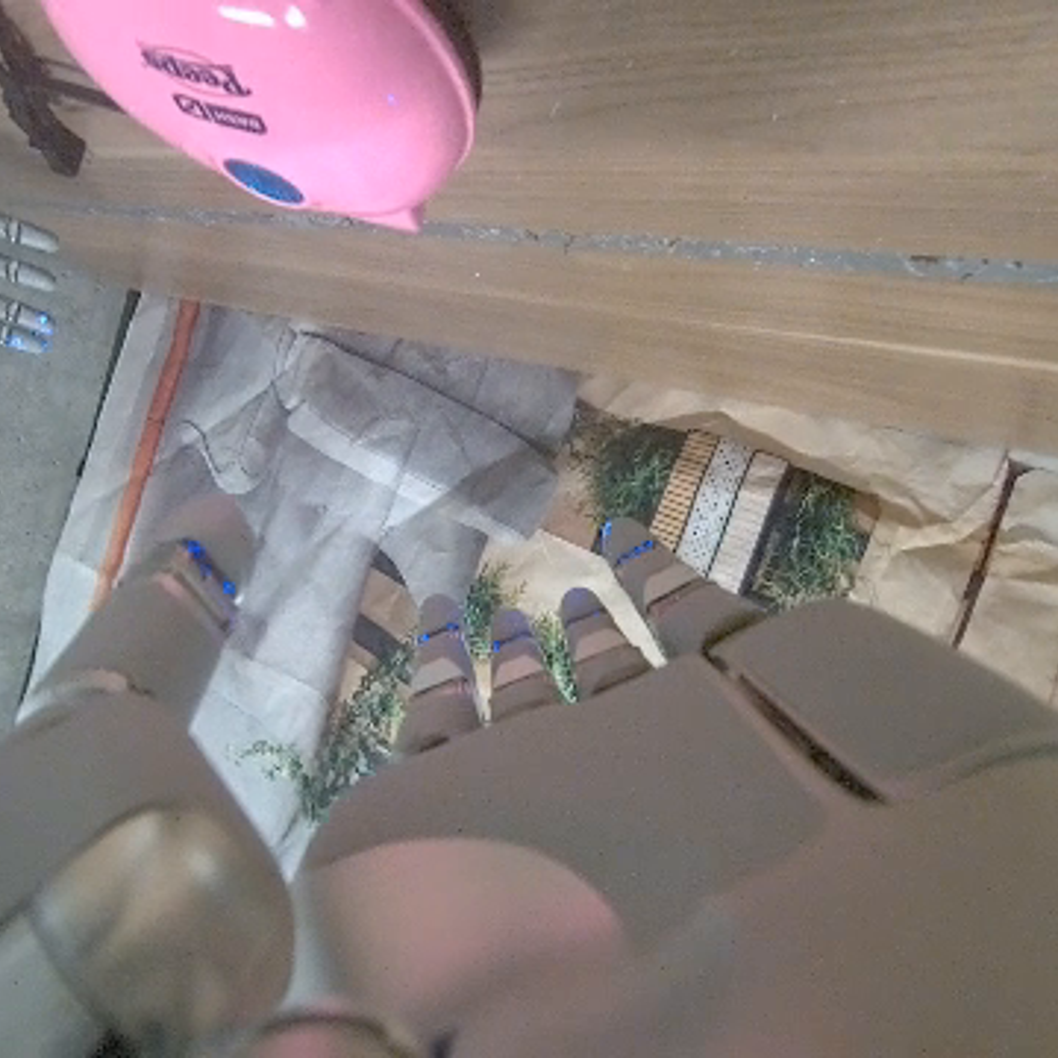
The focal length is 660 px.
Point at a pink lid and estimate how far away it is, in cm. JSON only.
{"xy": [312, 92], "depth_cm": 15.8}
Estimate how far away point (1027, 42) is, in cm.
16.9
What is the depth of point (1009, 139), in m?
0.202
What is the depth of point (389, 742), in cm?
67.2
